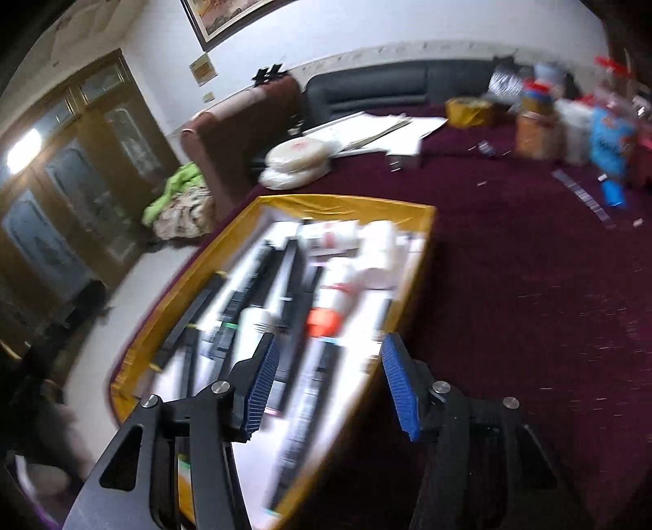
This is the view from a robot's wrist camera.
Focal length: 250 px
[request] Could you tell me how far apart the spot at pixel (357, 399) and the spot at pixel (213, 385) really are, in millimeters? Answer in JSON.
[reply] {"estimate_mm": 82}
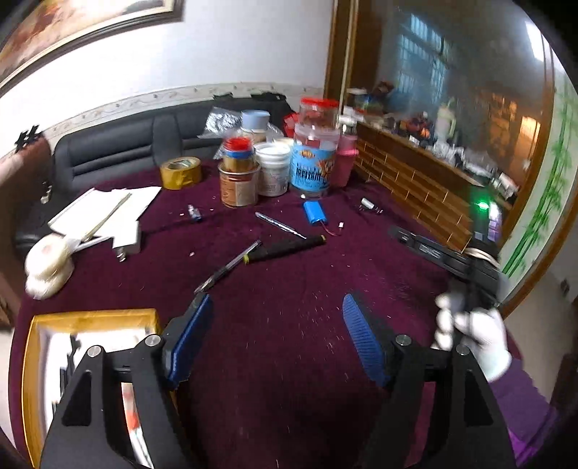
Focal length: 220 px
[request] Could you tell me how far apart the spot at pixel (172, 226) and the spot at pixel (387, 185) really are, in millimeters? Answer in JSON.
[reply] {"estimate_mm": 1080}
